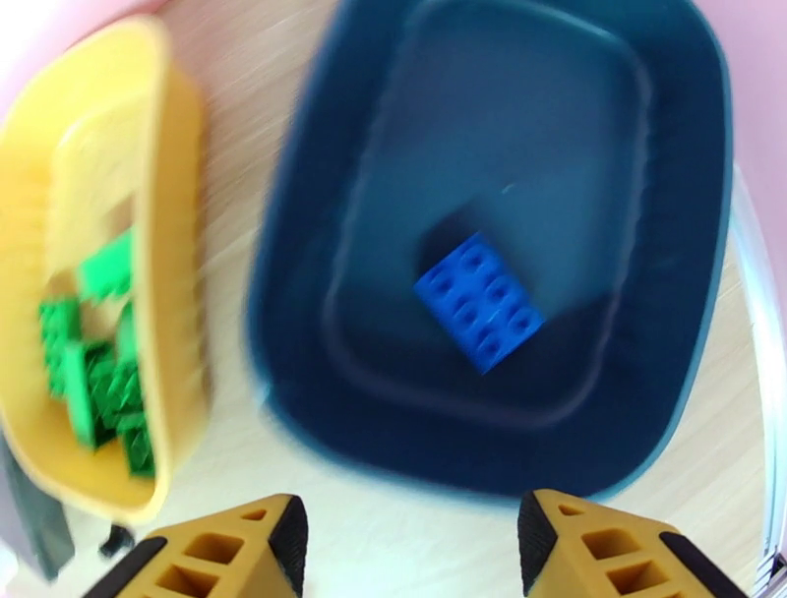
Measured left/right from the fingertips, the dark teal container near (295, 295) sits 0.04 m to the left.
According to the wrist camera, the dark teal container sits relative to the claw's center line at 0.02 m up.
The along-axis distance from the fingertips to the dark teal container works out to 0.08 m.
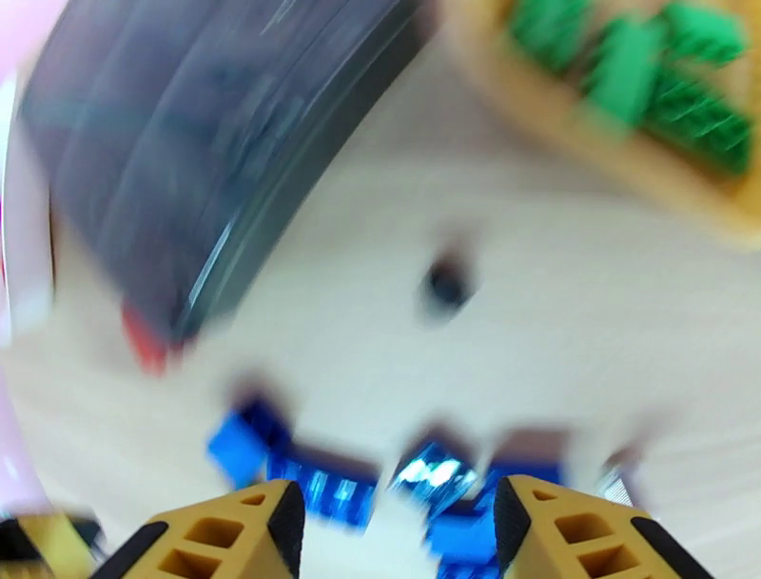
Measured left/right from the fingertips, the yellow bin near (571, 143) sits 0.08 m to the right.
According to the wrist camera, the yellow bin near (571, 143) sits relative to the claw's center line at 0.08 m up.
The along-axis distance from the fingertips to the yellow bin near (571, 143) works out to 0.12 m.
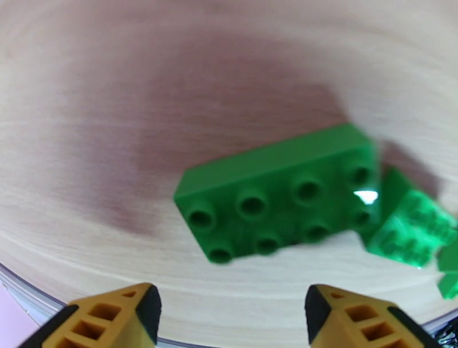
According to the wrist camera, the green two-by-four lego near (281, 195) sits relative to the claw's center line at 0.05 m up.
